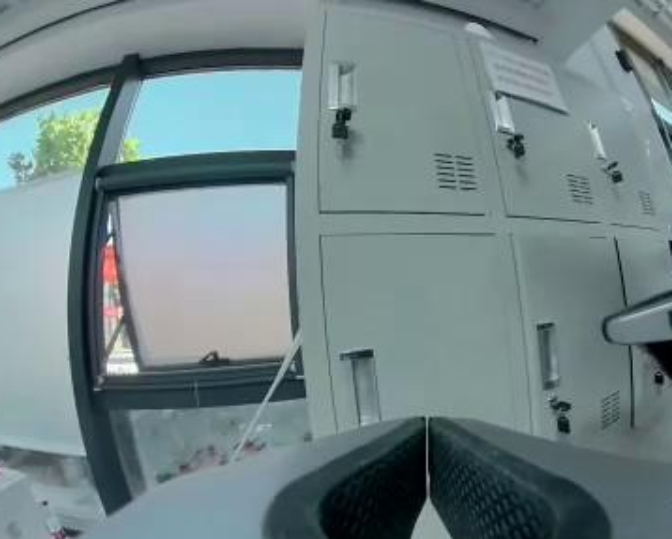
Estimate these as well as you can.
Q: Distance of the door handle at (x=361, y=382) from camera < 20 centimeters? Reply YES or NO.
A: NO
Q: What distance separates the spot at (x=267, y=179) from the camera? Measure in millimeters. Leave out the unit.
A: 1236
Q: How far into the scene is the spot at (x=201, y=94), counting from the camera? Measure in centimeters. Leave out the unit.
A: 134.6
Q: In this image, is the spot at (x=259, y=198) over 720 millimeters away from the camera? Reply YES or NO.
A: YES
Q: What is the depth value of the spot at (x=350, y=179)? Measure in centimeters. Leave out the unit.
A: 39.3
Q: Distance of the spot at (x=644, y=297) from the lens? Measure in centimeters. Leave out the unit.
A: 38.3
